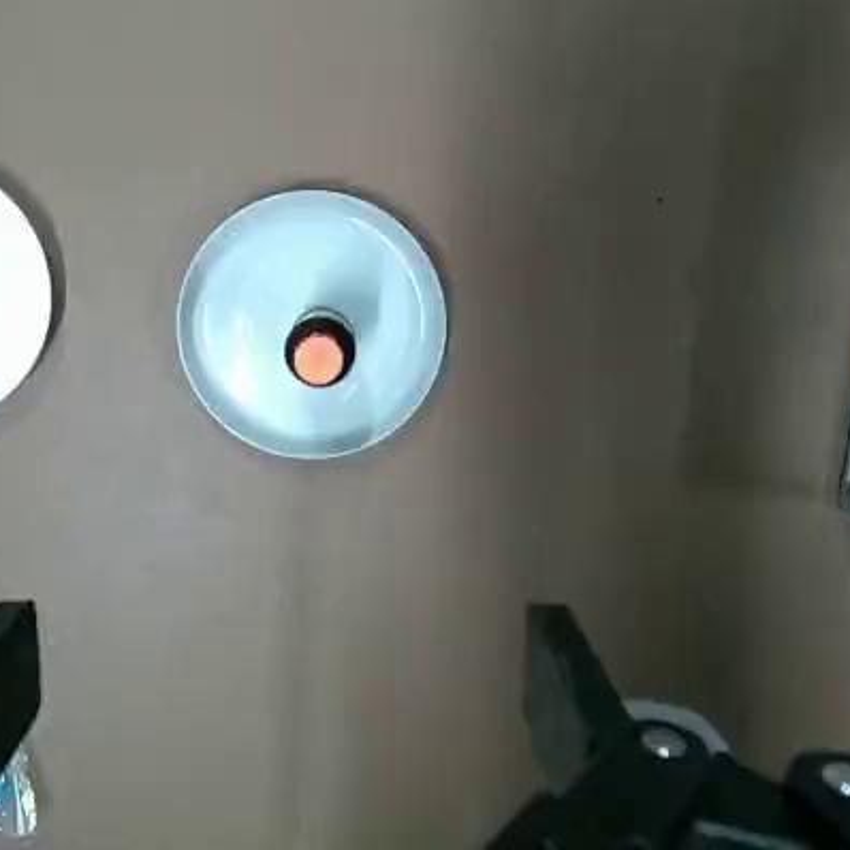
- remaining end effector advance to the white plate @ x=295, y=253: 42.9 centimeters
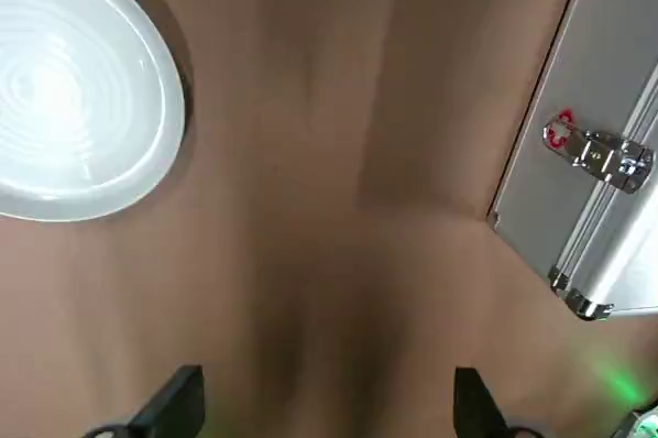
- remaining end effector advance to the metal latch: 15.6 centimeters
